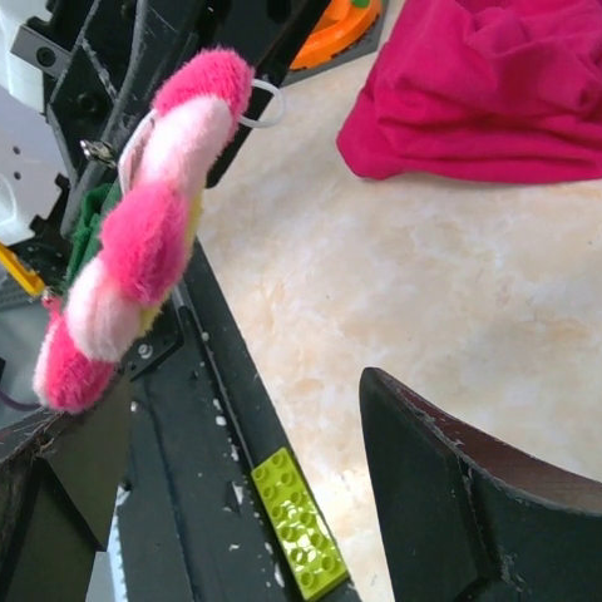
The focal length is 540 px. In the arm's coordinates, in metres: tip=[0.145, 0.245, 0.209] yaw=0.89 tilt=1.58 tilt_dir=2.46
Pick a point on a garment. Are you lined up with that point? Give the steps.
Garment: pixel (526, 90)
Spot straight below the gripper: (460, 557)
Error right in the image ≈ 0.123 m
Error up in the image ≈ 0.241 m
Image right, in the arm's axes = (cos(yaw), sin(yaw)) = (cos(0.89), sin(0.89)) = (0.629, 0.777)
Image up, in the arm's axes = (-sin(yaw), cos(yaw)) = (-0.777, 0.629)
Move = error right × image right + error up × image up = 0.123 × (0.629, 0.777) + 0.241 × (-0.777, 0.629) = (-0.110, 0.247) m
New position = tip + move = (0.145, 0.245) + (-0.110, 0.247) = (0.035, 0.492) m
Distance to move = √((-0.110)² + 0.247²) = 0.270 m
Lined up (within 0.02 m)? 0.270 ≥ 0.02, so no
